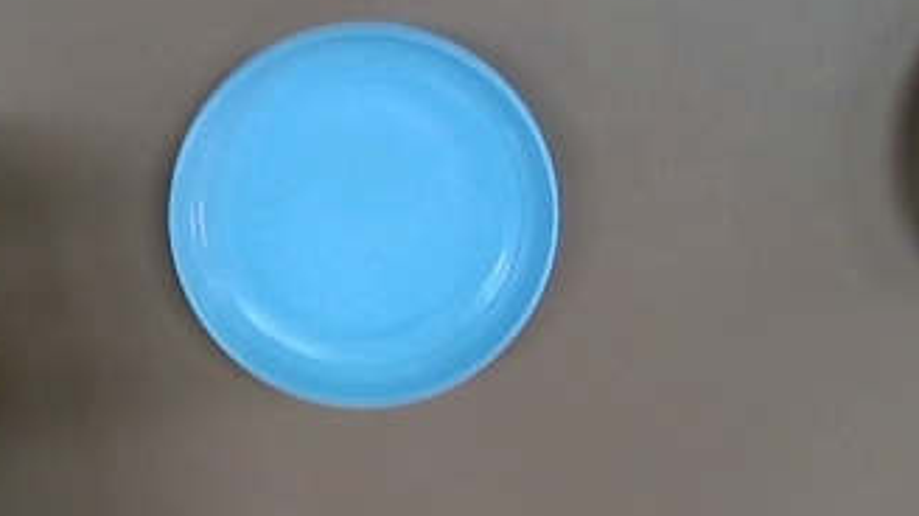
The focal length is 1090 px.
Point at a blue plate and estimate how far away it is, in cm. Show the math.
Position in the image: (362, 178)
Edges: (172, 214), (556, 214)
Apparent size = 556 - 172 = 384 px
True size ≈ 19.6 cm
Distance from the camera = focal length · true size / apparent size = 1090 · 19.6 / 384 = 55.6 cm
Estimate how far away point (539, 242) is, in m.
0.561
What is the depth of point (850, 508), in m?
0.619
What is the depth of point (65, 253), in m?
0.583
